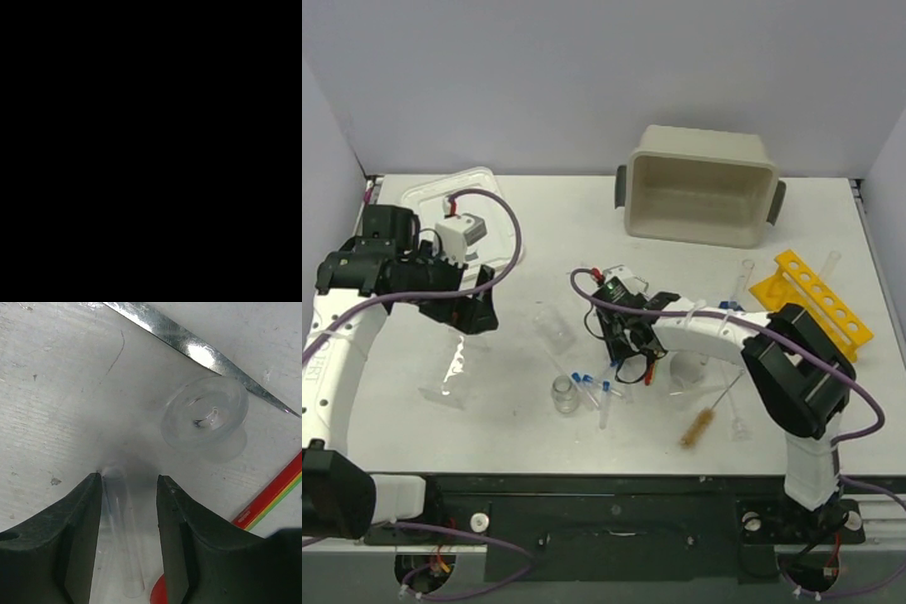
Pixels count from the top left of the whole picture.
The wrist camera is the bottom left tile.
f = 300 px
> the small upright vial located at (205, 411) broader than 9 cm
No.
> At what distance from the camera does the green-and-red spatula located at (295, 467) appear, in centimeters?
15.0 cm.
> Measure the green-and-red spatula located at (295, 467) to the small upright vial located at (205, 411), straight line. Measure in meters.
0.055 m.
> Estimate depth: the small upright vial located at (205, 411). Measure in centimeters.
14.1 cm.
